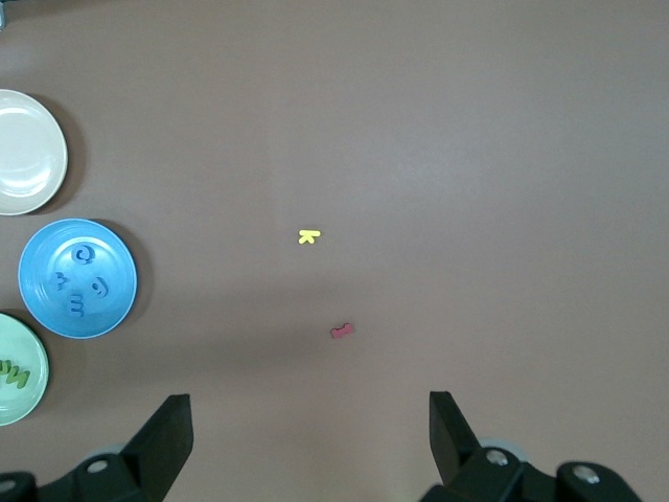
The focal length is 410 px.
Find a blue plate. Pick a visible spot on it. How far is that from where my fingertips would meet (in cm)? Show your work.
Where the fingertips would meet: pixel (310, 400), depth ≈ 16.4 cm
Blue plate: pixel (77, 272), depth ≈ 67.5 cm
Ahead = object depth − fingertip depth = 67.5 − 16.4 = 51.1 cm
Right of the fingertips ≈ -42.5 cm
Down from the fingertips ≈ -2.7 cm
Total distance = √(ahead² + right² + down²) = √(51.1² + (-42.5)² + (-2.7)²) = 66.5 cm
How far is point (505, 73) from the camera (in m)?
0.625
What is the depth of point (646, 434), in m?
0.666
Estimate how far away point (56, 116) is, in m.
0.661
